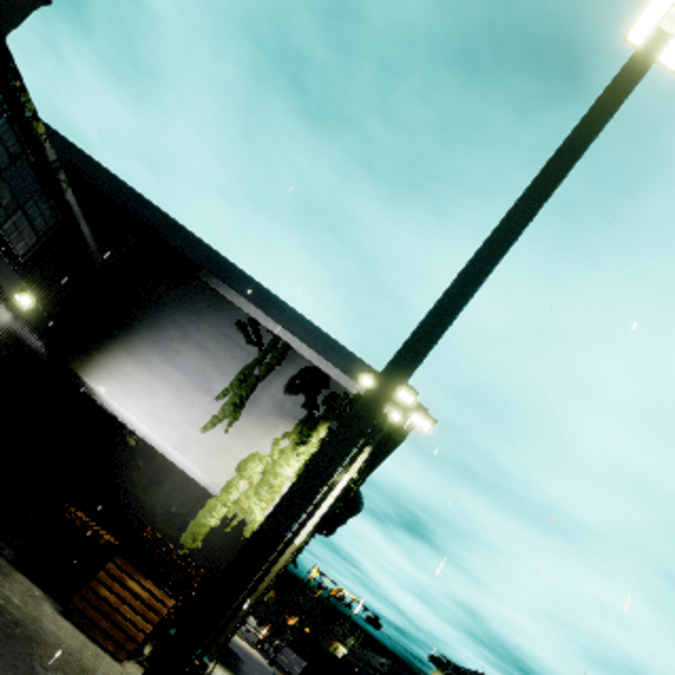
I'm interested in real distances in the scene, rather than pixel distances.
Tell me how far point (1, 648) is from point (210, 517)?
32.0ft

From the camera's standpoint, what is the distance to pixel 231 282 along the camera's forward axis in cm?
2170

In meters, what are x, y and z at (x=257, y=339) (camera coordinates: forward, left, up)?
(22.11, 2.70, -0.19)

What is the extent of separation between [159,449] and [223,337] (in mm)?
5046

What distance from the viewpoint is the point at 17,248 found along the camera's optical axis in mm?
16372

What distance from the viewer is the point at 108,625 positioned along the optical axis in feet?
50.0

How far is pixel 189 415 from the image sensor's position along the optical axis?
2093 cm

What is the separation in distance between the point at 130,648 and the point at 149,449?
999 centimetres

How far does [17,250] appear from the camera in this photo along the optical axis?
16413 millimetres

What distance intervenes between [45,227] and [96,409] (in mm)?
9604

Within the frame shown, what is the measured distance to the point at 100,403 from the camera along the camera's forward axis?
24.2 m

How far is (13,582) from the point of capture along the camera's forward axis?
14.6 metres

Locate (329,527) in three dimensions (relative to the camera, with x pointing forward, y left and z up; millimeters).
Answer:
(35415, 560, -10379)

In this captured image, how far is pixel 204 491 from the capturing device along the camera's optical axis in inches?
943

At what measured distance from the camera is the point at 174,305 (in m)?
22.2

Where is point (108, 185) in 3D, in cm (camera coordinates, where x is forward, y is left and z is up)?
(2246, 751, 479)
